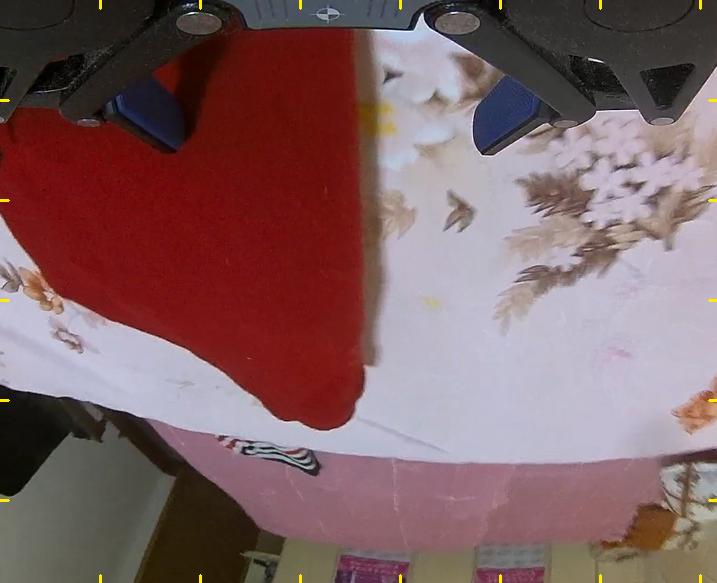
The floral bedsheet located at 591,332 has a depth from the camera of 9.4 inches.
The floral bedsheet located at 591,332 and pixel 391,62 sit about 7.5 inches from each other.
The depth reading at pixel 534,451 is 13.4 inches.
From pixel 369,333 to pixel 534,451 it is 7.7 inches.
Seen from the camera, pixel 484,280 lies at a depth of 9.0 inches.
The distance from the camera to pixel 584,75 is 3.2 inches.
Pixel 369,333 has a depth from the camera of 10.8 inches.
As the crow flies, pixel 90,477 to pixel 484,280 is 116.9 inches.
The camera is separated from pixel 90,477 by 89.4 inches.
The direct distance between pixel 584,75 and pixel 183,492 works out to 137.3 inches.
